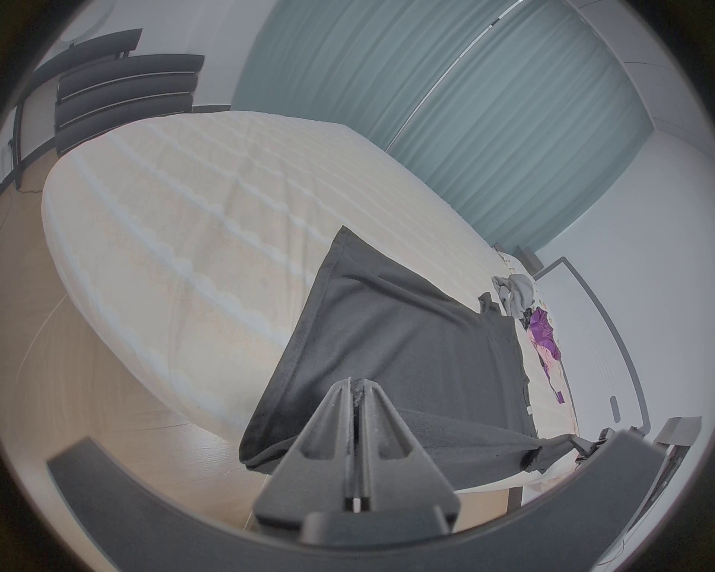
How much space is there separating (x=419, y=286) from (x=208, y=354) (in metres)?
0.277

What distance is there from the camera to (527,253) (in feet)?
4.860

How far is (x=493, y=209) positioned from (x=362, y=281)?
179.9cm

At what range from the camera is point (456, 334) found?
30.7cm

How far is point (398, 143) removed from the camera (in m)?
1.307

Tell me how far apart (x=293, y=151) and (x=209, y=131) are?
19.2 centimetres

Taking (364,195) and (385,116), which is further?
(385,116)

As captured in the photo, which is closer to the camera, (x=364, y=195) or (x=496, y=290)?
(x=364, y=195)

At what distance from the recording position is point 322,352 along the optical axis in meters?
0.168

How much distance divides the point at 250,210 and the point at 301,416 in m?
0.233

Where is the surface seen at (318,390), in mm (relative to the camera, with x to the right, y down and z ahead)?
(-32, 86, 146)

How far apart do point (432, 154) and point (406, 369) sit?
1.661 meters

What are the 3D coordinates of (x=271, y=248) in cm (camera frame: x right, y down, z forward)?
(-9.6, -4.2, 20.4)

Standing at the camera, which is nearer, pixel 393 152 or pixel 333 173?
pixel 333 173

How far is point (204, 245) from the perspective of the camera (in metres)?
0.159

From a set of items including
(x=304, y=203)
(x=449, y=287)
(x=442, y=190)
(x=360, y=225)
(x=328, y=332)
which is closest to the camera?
(x=328, y=332)

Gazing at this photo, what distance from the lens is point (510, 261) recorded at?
4.067 feet

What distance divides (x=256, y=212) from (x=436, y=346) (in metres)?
0.304

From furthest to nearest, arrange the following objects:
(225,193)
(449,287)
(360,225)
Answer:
(449,287)
(360,225)
(225,193)

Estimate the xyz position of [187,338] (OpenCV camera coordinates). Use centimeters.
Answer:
(-13.0, 4.0, 11.6)

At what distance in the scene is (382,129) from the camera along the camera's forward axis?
126.5 cm

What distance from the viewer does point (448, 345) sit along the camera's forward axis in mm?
276

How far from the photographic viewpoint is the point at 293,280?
0.651ft
